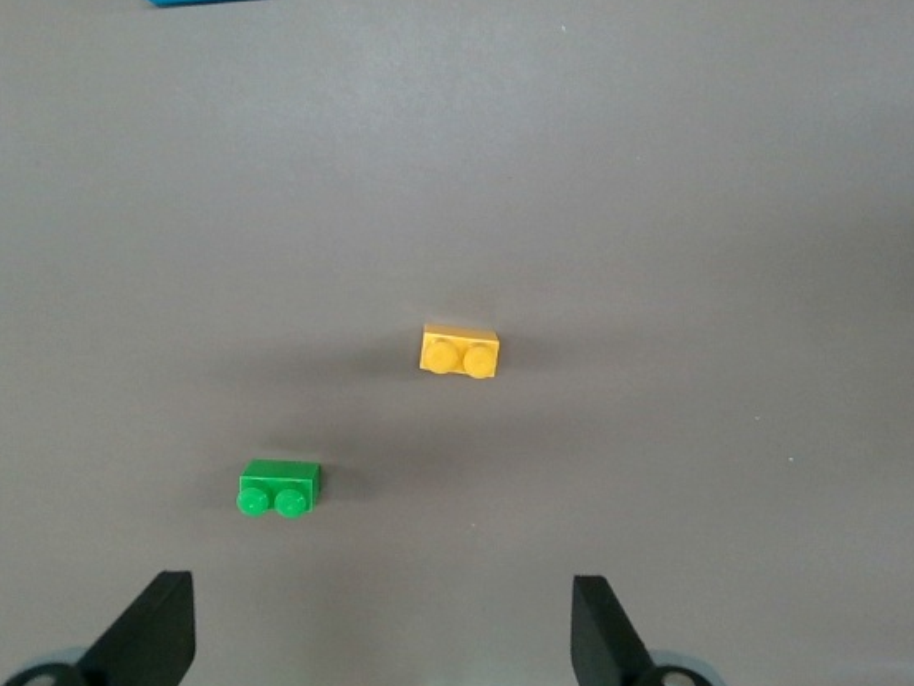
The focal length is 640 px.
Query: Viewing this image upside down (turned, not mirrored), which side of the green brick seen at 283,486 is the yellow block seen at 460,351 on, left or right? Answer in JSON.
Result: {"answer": "left"}
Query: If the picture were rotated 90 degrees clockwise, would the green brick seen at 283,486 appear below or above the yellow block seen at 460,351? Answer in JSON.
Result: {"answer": "above"}
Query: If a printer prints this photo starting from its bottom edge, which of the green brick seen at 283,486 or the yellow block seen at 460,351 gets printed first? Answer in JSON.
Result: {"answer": "the green brick"}
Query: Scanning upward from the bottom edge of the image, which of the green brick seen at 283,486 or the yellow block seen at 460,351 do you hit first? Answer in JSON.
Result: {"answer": "the green brick"}
